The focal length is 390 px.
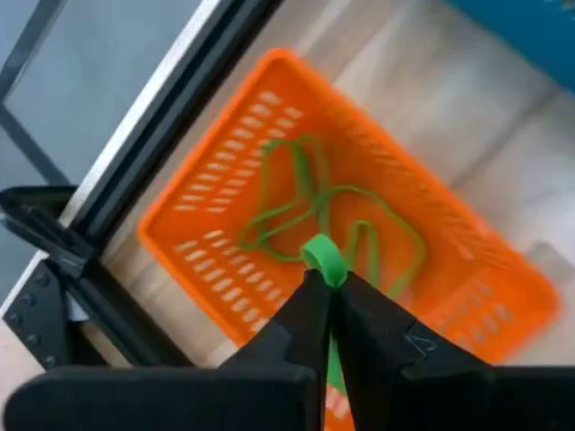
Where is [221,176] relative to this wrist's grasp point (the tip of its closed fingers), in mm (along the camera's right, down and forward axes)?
(-47, -40, 91)

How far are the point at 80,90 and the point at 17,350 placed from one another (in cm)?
121.9

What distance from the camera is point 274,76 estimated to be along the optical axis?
16.8 centimetres

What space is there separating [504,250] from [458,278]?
2.37 inches

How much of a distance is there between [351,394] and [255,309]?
4.74 inches

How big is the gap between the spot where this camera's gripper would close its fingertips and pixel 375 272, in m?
0.106

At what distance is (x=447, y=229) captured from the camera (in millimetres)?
194

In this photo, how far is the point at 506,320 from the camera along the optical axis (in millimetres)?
154

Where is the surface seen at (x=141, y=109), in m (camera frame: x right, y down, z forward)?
(-0.093, -0.068, 0.252)

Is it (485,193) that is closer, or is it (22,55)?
(485,193)

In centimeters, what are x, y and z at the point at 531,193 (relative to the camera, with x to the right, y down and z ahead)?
(11.9, -1.1, 18.6)

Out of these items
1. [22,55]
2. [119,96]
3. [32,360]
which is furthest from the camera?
[22,55]

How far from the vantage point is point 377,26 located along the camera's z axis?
0.658ft

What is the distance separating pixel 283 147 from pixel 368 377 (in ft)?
0.517

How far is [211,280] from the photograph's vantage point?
195 mm

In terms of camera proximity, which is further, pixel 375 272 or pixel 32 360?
pixel 32 360

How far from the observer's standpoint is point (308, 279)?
0.098m

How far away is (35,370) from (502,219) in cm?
34.3

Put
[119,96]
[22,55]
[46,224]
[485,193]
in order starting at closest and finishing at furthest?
1. [485,193]
2. [46,224]
3. [119,96]
4. [22,55]

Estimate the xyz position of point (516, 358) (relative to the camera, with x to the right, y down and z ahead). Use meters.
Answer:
(0.118, 0.074, 0.195)

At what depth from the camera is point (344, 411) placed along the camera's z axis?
0.180m

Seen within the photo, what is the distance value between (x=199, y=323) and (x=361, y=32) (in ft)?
0.650

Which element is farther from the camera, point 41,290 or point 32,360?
point 32,360

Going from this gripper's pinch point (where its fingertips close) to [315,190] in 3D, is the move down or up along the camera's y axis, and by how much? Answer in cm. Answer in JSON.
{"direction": "up", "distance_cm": 3.4}

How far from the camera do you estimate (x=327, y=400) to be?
0.183 meters

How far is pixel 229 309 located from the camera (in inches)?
7.44

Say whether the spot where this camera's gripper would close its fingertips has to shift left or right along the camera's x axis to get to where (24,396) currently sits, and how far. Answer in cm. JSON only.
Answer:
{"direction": "left", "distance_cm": 3.7}
